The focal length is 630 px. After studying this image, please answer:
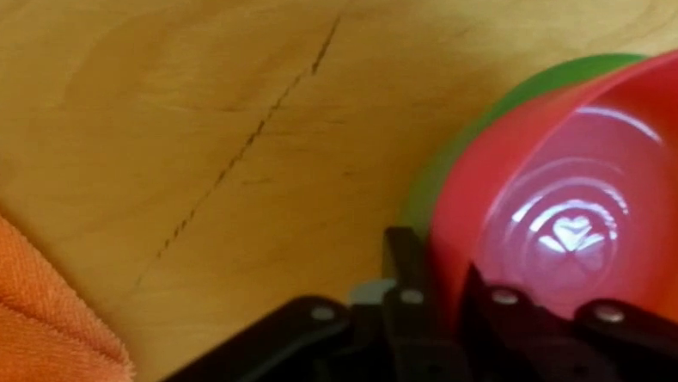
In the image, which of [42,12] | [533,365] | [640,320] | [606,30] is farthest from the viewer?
[606,30]

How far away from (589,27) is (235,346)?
190 millimetres

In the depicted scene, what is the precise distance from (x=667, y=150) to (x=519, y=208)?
0.048m

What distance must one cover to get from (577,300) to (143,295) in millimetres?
150

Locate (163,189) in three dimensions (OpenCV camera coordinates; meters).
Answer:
(-0.063, 0.000, 0.222)

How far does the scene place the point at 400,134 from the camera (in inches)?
9.08

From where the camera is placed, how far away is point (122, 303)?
8.77 inches

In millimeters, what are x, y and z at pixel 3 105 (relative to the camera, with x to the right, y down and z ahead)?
(-118, -30, 215)

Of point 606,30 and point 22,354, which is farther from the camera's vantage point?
point 606,30

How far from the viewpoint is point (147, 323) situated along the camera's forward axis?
8.82 inches

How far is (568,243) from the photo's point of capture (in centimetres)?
20.9

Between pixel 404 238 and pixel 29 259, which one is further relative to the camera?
pixel 29 259

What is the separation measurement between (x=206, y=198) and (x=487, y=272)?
0.100 m

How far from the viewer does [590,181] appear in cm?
20.4

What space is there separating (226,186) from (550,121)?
0.120 metres

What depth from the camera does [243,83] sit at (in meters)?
0.223

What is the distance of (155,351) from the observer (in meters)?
0.225

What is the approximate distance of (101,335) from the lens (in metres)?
0.213

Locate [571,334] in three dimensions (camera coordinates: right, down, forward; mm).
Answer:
(44, 27, 121)

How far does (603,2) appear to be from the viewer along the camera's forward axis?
237mm

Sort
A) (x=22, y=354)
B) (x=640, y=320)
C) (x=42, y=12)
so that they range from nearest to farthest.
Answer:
(x=640, y=320)
(x=22, y=354)
(x=42, y=12)

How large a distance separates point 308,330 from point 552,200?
0.119 metres

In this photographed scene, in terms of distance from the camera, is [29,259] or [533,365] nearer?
[533,365]
